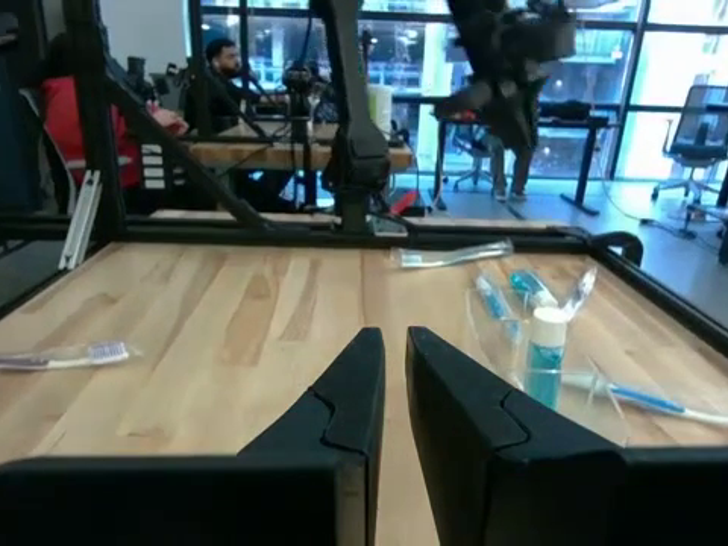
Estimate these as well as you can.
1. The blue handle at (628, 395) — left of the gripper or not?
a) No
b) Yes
a) No
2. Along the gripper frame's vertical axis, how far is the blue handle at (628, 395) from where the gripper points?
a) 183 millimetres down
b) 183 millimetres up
a) 183 millimetres down
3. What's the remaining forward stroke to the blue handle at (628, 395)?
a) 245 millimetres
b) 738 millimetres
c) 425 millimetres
a) 245 millimetres
